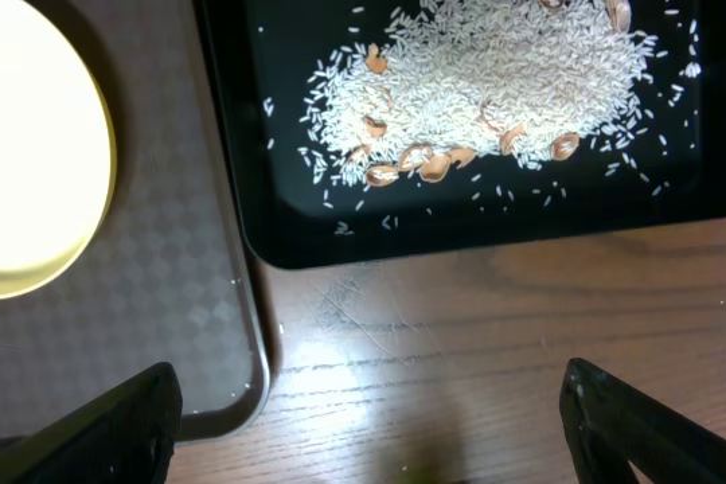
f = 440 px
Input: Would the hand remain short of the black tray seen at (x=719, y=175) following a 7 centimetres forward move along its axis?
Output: Yep
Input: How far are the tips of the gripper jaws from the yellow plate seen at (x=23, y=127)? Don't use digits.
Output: Twenty-nine centimetres
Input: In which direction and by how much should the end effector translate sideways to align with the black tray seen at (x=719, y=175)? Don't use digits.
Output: Right: twenty-one centimetres
